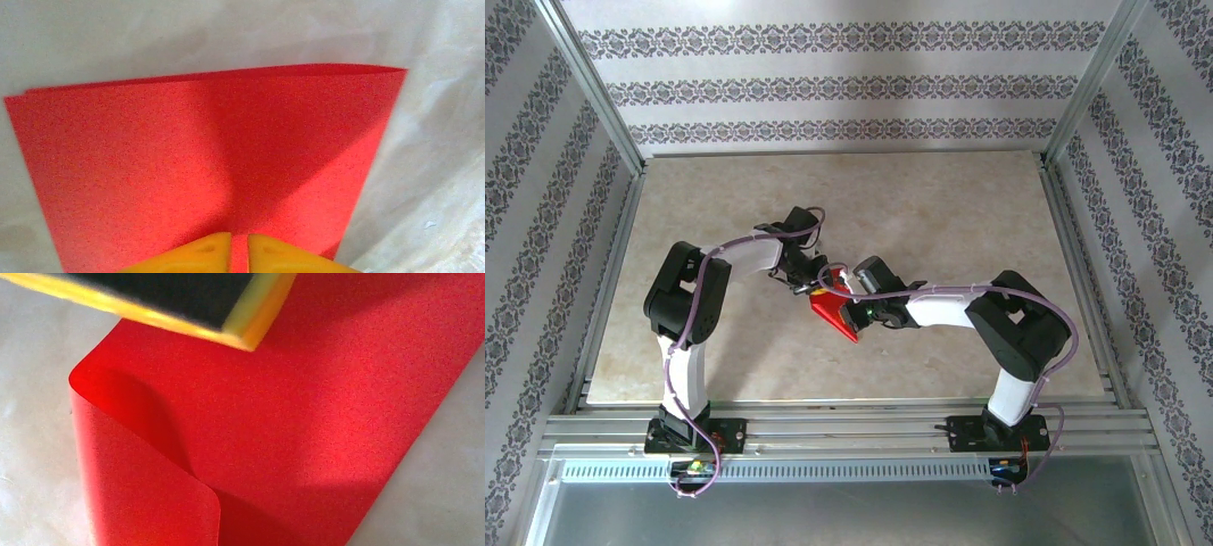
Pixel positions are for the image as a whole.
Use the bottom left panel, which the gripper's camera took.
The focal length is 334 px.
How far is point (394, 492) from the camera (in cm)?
8.5
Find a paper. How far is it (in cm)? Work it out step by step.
Position in the image: (146, 509)
Edge pixels: (76, 428), (432, 413)
Size in pixels = √((432 - 76)² + (428 - 413)²) = 356 px
Physical size ≈ 10.8 cm
Distance from the camera = focal length × physical size / size in pixels = 334 × 10.8 / 356 = 10.1 cm
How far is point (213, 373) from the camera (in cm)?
10.1
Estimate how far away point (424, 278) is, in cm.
8.6
